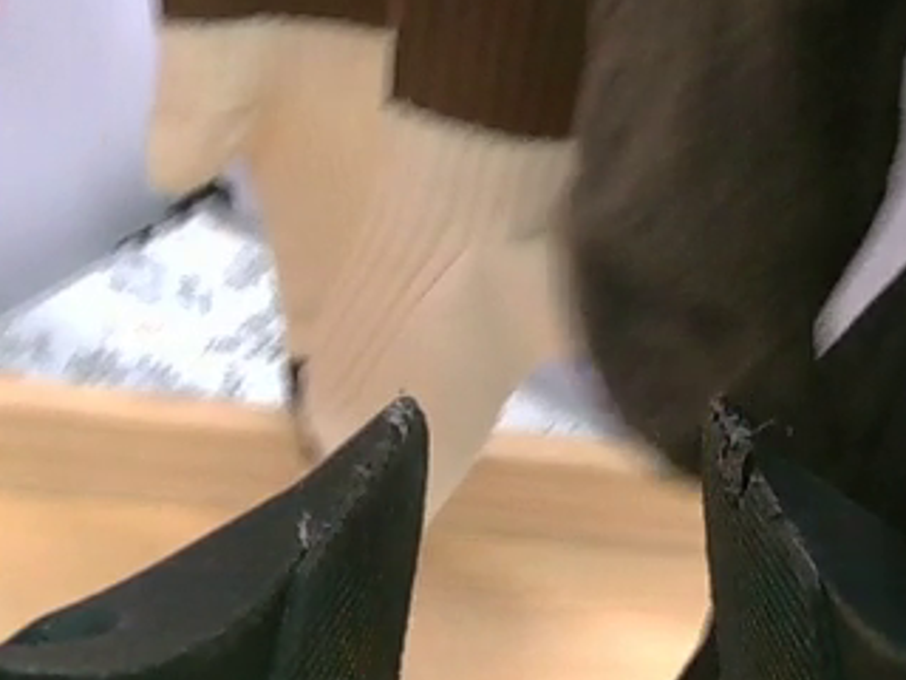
How far is the brown-and-beige striped sock located at (440, 315) beyond where the jaws currently end, along the gripper axis?

119 millimeters.

From the jaws, how far left or right is the brown-and-beige striped sock located at (440, 315)?

Left 37 millimeters.

